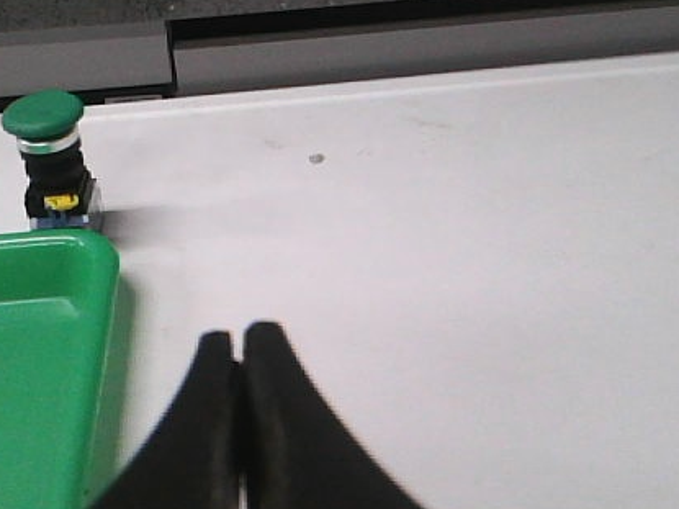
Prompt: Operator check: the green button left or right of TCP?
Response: Left

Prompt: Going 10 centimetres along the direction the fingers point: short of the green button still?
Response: Yes

